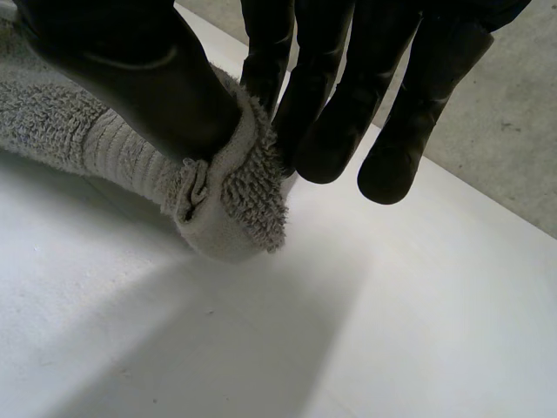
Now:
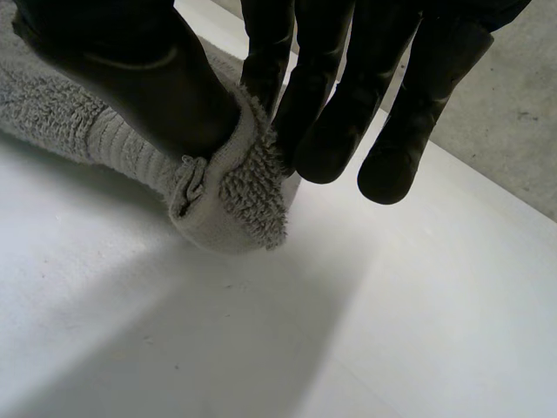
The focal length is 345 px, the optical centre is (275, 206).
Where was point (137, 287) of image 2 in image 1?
[120, 318]
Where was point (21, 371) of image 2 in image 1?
out of view
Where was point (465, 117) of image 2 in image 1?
[450, 128]
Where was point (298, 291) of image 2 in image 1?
[289, 314]
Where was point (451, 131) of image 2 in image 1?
[437, 142]
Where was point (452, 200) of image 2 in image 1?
[441, 212]
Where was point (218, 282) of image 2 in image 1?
[206, 309]
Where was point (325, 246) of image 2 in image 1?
[317, 265]
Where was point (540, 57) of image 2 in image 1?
[520, 70]
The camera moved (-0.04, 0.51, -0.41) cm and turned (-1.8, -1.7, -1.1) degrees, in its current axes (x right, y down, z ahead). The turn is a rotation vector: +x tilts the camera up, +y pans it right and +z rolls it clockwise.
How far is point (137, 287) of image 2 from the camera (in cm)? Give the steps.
In image 1: (120, 318)
Lens distortion: small
With the camera's turn undone = (120, 318) rotated by (1.8, 1.7, 1.1) degrees = (132, 302)
Parallax in y = 302 − 287 = 15 px
Pixels from centre = 302 − 206 = 96 px
Depth = (focal length × move down − pixels from centre × move ahead) / parallax = (345 × 0.51 − 96 × (-0.41)) / 15 = (175.95 − (-39.36)) / 15 = 215.31 / 15 = 14.4 cm
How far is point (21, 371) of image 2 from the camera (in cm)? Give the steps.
In image 1: out of view, so can't triangulate
Depth by eye ≈ 10.2 cm
